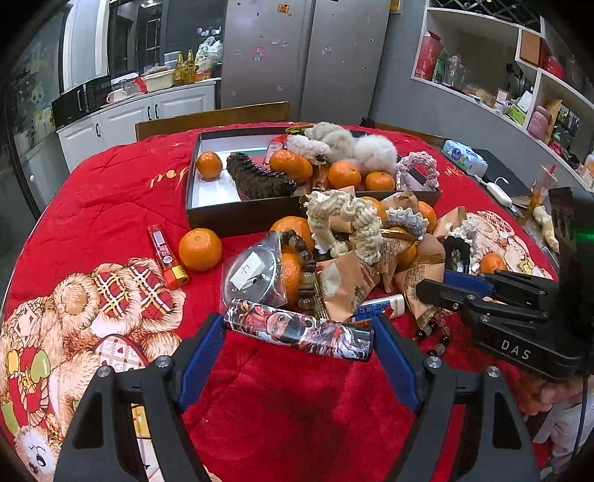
Input: what is distance of the dark box at pixel (x=237, y=215) to the camera
Answer in cm. Digits only.
Output: 19
Input: Depth to the red quilted cloth at pixel (x=281, y=400), please. Answer in cm. Digits only.
Output: 12
Input: Find how much deeper the red lighter at pixel (x=166, y=258) is than the printed lighter at pixel (x=299, y=331) in this image. Answer in cm. Digits only.
Output: 7
Input: the depth at the point at (x=149, y=188)? Answer in cm. Digits only.
Output: 24
Input: How far back from the lens is the point at (x=275, y=395)? Answer in cm. Digits only.
Output: 12
Input: What's the spatial distance between the dark box at pixel (x=237, y=215) and the point at (x=297, y=412)? Answer in cm. Digits only.
Output: 16
Input: Camera-to-point at (x=311, y=73) range? Answer in cm. Digits only.
Output: 93
